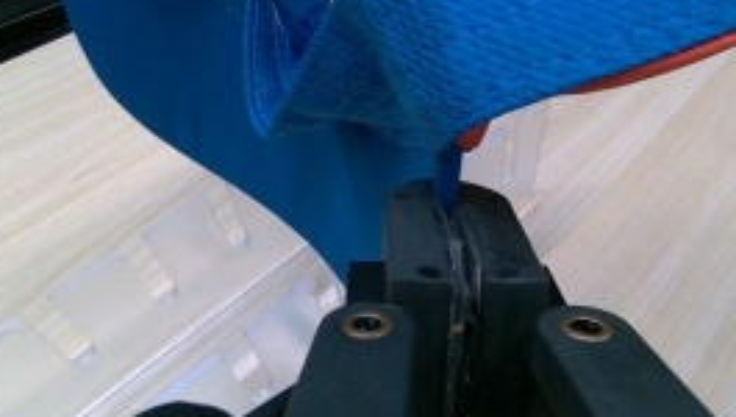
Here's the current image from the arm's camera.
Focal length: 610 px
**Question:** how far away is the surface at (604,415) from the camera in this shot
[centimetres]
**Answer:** 5.8 centimetres

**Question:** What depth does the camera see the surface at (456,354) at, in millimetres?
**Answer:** 85 millimetres

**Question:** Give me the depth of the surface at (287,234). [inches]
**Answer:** 12.0 inches

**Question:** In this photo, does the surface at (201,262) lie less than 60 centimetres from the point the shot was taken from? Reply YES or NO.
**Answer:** YES

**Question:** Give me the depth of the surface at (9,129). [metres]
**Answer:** 0.404 metres

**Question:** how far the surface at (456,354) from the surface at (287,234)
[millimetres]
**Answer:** 228 millimetres

